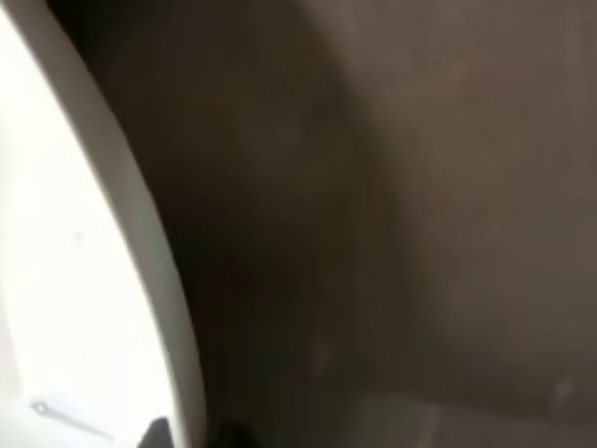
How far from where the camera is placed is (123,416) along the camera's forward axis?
0.102m

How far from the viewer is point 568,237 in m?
0.095

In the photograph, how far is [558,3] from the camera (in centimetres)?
8.7

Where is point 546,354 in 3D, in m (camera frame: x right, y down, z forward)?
(0.029, 0.015, 0.101)

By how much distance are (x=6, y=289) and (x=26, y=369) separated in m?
0.011

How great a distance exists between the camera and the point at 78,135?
0.088m

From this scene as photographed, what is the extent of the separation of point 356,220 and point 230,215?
0.65 inches

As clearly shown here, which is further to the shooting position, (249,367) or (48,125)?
(249,367)

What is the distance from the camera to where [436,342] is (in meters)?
0.104

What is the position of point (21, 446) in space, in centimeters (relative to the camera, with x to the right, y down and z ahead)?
(-3.9, 3.1, 11.1)

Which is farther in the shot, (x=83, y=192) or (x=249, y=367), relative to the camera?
(x=249, y=367)

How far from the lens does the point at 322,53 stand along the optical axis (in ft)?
0.310

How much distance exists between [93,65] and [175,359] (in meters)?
0.040

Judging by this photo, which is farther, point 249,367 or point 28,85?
point 249,367

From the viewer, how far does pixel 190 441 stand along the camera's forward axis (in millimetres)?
88

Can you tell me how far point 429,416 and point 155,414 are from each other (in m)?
0.035

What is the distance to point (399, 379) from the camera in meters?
0.107

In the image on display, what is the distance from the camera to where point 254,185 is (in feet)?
0.336

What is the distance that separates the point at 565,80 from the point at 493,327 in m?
0.030

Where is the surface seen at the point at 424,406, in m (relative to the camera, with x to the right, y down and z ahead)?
(0.015, 0.023, 0.107)

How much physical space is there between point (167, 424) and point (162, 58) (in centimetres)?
4.4
